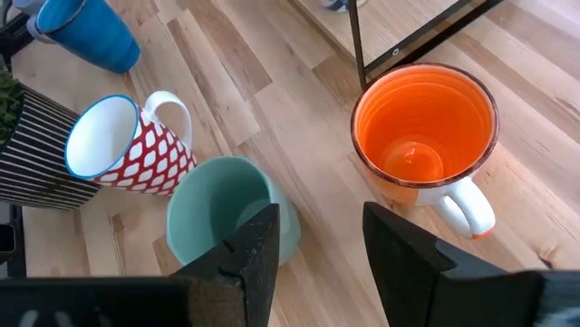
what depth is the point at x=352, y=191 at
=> About 28.8 centimeters
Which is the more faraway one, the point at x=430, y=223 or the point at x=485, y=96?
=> The point at x=430, y=223
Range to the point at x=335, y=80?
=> About 33.8 centimeters
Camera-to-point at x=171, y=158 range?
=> About 29.9 centimeters
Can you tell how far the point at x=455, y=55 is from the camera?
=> About 30.5 centimeters
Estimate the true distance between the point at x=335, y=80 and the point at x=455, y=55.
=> About 12.6 centimeters
